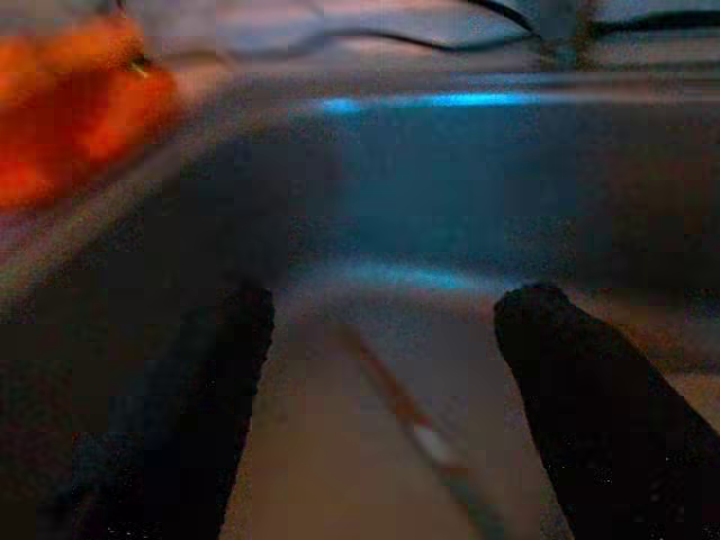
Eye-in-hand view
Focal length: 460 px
<question>Determine whether the spot at pixel (133, 407) is positioned at a distance of less than 0.05 m from the camera. Yes or no?</question>
<answer>No</answer>
<question>Determine whether the spot at pixel (549, 423) is positioned at a distance of less than 0.17 m from the camera. Yes or no?</question>
<answer>Yes</answer>
<question>Determine whether the spot at pixel (170, 38) is positioned at a distance of less than 0.2 m from the camera. Yes or no?</question>
<answer>No</answer>
<question>Determine whether the spot at pixel (55, 194) is positioned at a distance of less than 0.1 m from the camera. Yes or no?</question>
<answer>No</answer>
<question>Determine whether the spot at pixel (503, 77) is positioned at a distance of less than 0.5 m from the camera. Yes or no?</question>
<answer>Yes</answer>
<question>Determine whether the spot at pixel (588, 44) is positioned at a distance of less than 0.21 m from the camera. Yes or no?</question>
<answer>No</answer>
<question>How far is the spot at pixel (55, 194) away from the spot at pixel (549, 423)? I need it in m. Round it.</question>
<answer>About 0.28 m</answer>
<question>please estimate depth for the spot at pixel (61, 200)
I need it in m. Round it.</question>
<answer>About 0.25 m</answer>
